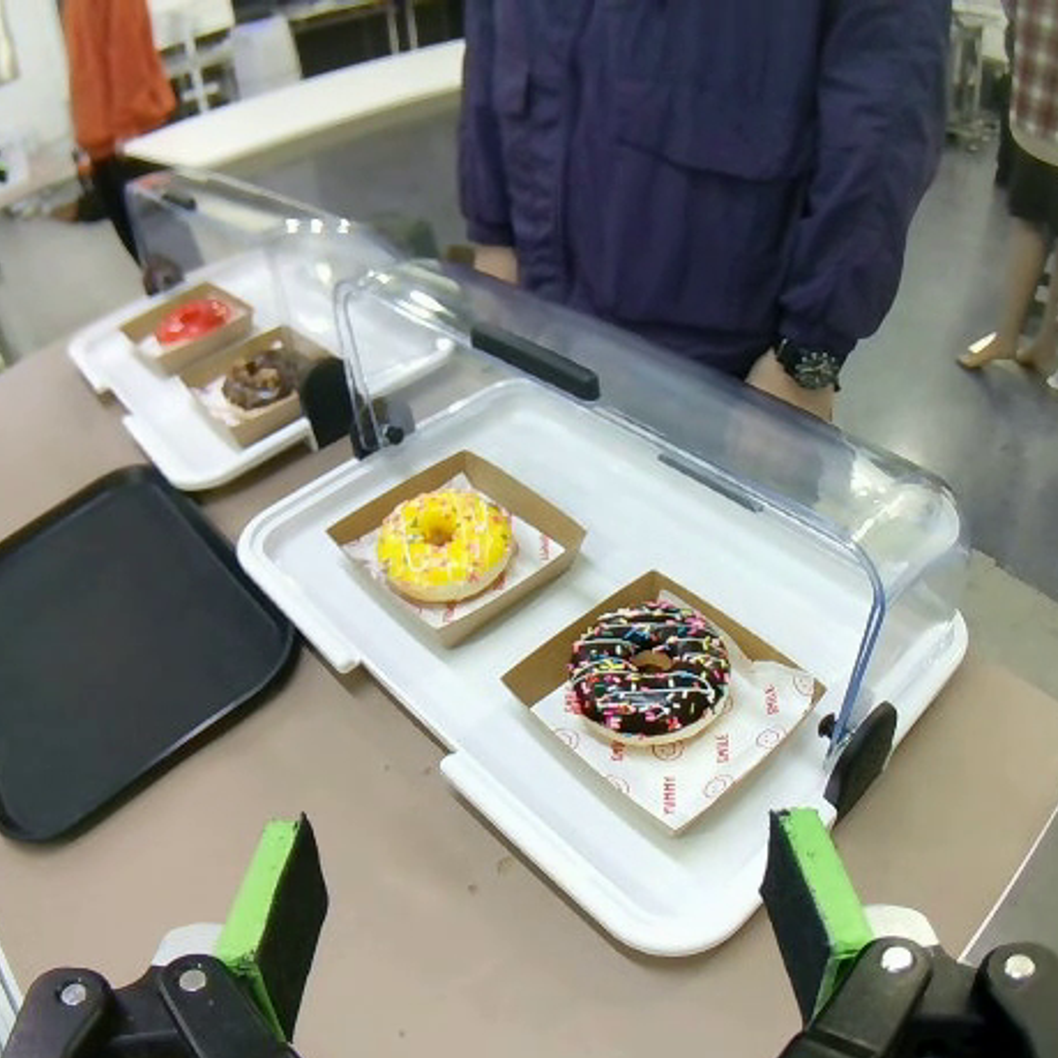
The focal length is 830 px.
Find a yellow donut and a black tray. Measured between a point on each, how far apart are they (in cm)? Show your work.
Yellow donut: at (443, 547), depth ~ 56.0 cm
Black tray: at (111, 635), depth ~ 55.8 cm
Offset in the image plane ~ 27.2 cm
Depth offset = 56.0 - 55.8 = 0.2 cm
Total distance = sqrt(offset in the image plane**2 + depth offset**2) = sqrt(27.2**2 + 0.2**2) = 27.2 cm
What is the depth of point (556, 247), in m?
0.80
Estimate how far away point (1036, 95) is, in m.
1.75
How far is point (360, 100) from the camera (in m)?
1.82
